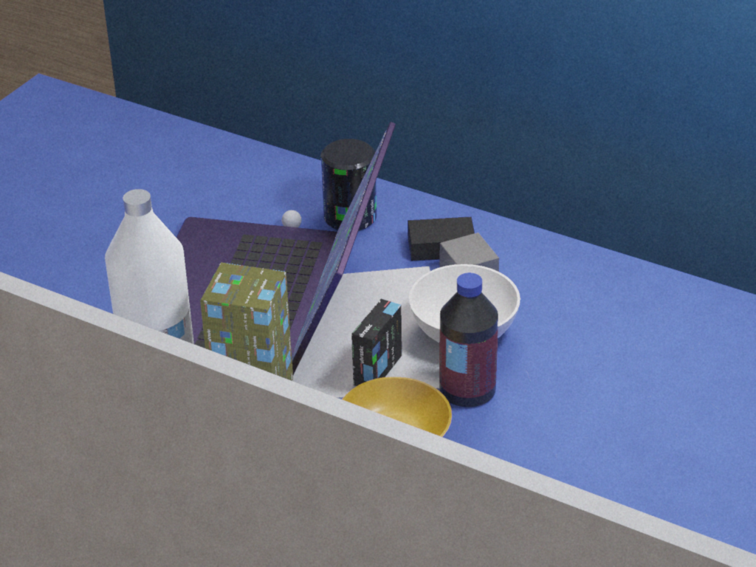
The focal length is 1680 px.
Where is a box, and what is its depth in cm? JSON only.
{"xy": [376, 342], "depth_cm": 201.1}
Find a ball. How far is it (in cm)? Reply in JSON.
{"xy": [291, 218], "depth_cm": 230.1}
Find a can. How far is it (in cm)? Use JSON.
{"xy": [345, 180], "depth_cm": 225.6}
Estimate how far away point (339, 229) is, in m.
2.235
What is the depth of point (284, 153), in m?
2.472
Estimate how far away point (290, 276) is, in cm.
221.1
